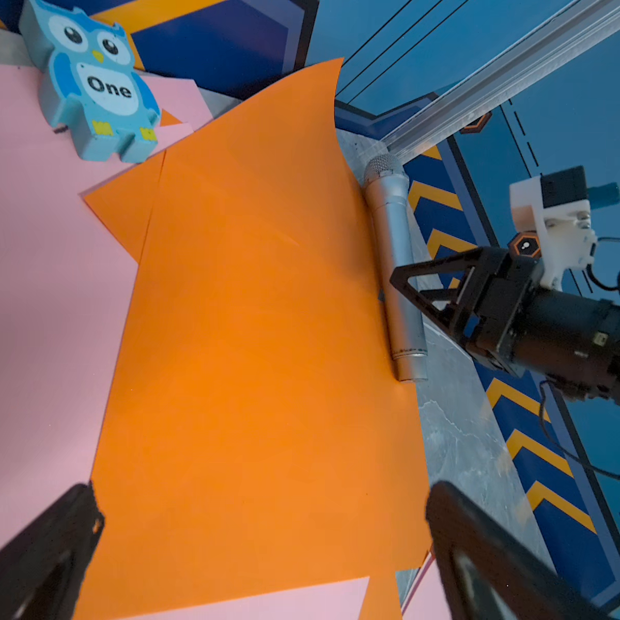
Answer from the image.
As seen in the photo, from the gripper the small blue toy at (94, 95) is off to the left.
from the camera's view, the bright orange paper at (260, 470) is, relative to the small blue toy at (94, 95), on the right.
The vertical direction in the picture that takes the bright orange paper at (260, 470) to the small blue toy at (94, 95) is up.
